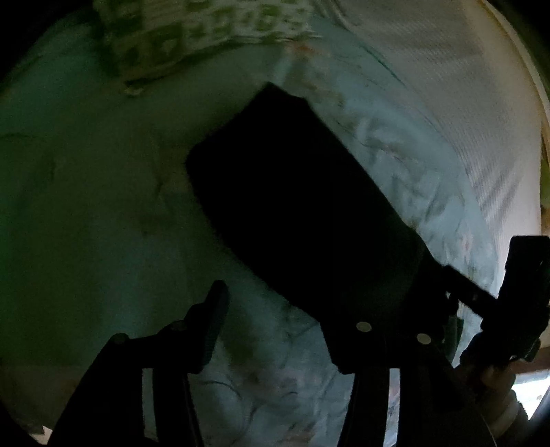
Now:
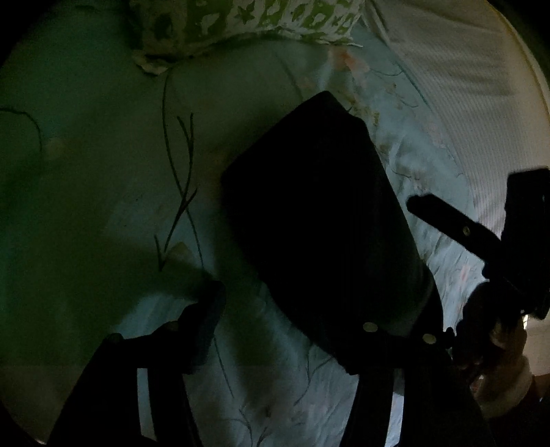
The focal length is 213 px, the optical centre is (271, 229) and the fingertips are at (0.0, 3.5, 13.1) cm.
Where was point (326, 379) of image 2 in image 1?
[313, 346]
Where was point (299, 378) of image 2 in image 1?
[282, 341]
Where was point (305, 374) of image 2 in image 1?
[287, 338]
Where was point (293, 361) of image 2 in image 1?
[272, 324]
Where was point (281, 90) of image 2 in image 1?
[236, 90]
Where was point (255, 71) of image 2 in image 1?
[215, 76]
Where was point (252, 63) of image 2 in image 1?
[213, 71]
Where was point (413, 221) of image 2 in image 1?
[393, 190]
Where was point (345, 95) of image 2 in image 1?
[304, 83]
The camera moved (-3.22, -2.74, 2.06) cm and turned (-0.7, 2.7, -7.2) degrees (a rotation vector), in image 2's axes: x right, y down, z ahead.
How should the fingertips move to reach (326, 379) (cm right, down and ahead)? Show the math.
Match in image 1: (313, 346)
Lens distortion: too large to triangulate
Depth ≈ 15.1 cm
Right of the camera ≈ 4.8 cm
Down from the camera ≈ 13.3 cm
Offset = (right, down, depth) − fingertips = (4.8, 13.3, 15.1) − (0.0, 3.5, 13.1) = (4.8, 9.8, 2.0) cm
If I closed now, would that point be between the fingertips? no
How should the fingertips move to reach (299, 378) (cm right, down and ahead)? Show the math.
Match in image 1: (282, 341)
Lens distortion: too large to triangulate
Depth ≈ 13.9 cm
Right of the camera ≈ 2.3 cm
Down from the camera ≈ 11.9 cm
Offset = (right, down, depth) − fingertips = (2.3, 11.9, 13.9) − (0.0, 3.5, 13.1) = (2.3, 8.4, 0.8) cm
If I closed now, would that point be between the fingertips? no
